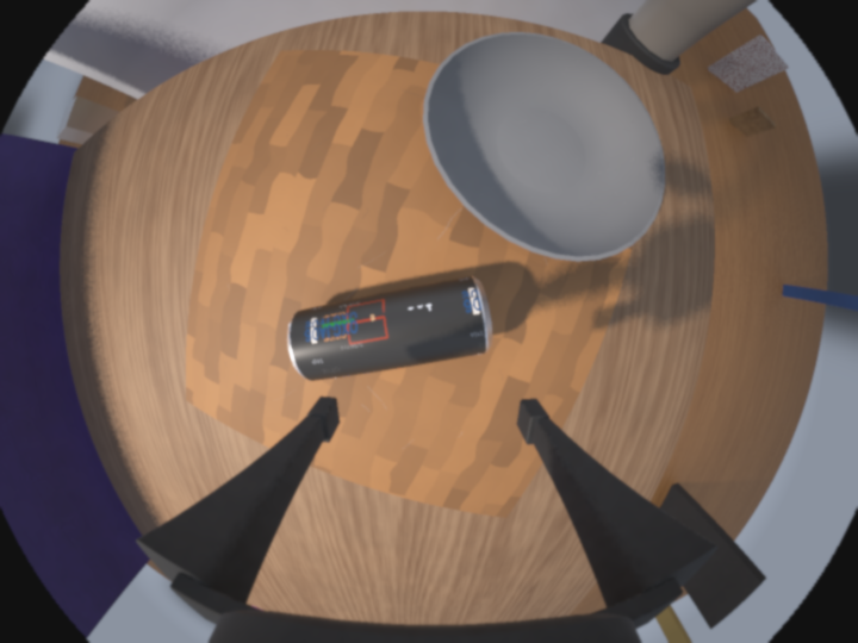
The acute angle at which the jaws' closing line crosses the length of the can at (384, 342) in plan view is 11 deg.
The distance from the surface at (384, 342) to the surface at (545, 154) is 0.192 metres.
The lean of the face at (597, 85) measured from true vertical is 39 deg.
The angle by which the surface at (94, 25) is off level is 90 deg.
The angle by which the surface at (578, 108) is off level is 27 deg.
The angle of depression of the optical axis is 80 deg.
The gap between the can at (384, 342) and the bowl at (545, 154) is 0.032 metres.
